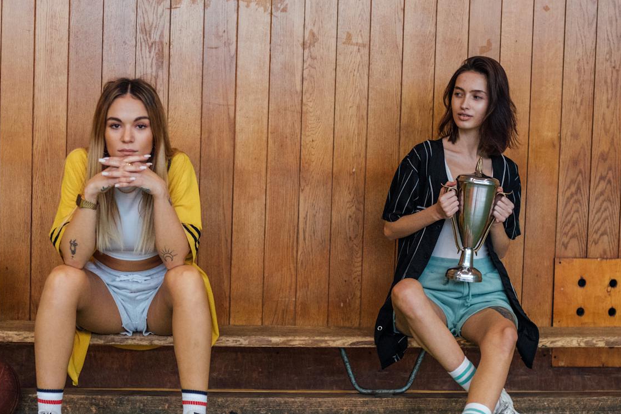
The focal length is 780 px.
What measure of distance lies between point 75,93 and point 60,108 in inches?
3.4

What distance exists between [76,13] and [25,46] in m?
0.25

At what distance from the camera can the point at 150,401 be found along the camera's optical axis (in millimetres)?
2843

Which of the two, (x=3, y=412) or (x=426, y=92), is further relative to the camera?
(x=426, y=92)

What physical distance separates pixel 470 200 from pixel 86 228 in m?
1.23

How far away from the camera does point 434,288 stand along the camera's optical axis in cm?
276

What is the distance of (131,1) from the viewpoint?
10.2 ft

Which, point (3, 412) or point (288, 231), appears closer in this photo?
point (3, 412)

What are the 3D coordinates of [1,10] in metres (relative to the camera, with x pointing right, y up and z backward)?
(-1.24, 0.79, -3.06)

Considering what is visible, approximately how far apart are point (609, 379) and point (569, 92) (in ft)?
4.03

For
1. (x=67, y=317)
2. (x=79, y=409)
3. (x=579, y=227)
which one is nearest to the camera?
(x=67, y=317)

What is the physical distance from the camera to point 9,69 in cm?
308

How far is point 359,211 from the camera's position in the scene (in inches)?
128

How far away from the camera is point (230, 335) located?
111 inches

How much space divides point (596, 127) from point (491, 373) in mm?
1435

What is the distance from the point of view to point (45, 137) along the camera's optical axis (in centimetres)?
310

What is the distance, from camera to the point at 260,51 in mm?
3166

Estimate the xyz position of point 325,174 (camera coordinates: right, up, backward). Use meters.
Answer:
(0.06, 0.13, -3.23)

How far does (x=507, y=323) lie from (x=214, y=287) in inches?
48.3

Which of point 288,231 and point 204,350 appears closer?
point 204,350

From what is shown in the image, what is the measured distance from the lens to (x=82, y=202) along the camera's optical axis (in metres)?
2.45

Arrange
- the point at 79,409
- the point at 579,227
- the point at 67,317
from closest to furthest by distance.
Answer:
the point at 67,317 < the point at 79,409 < the point at 579,227

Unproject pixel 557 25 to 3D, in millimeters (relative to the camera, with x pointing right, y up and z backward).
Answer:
(1017, 752, -3310)
